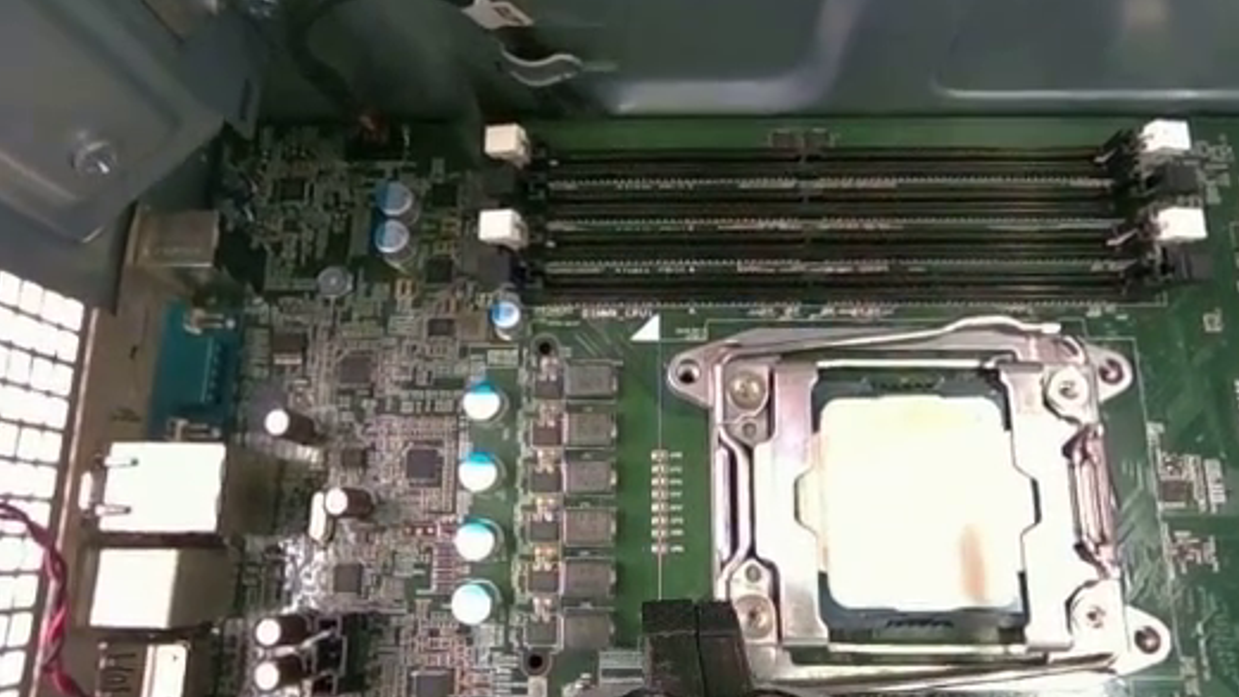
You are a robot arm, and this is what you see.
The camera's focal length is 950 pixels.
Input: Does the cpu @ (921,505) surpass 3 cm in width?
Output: Yes
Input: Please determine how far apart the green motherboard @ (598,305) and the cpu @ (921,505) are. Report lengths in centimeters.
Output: roughly 8.2 cm
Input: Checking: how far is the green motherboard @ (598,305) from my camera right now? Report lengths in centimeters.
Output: It's roughly 21.6 cm from the lens.
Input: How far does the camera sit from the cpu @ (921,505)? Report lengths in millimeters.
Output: 194 mm, roughly.
